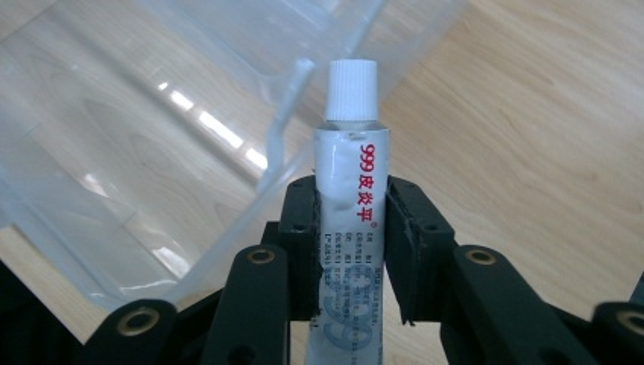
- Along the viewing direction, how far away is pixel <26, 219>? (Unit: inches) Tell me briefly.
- Seen from the camera, pixel <26, 219> lies at a depth of 10.0 in.
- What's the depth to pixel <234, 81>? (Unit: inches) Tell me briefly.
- The z-distance from the camera to pixel <234, 81> is 11.6 in.
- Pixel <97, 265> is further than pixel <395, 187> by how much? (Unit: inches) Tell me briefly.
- Relative to the camera, pixel <97, 265> is deeper than pixel <395, 187> by 5.7 in.
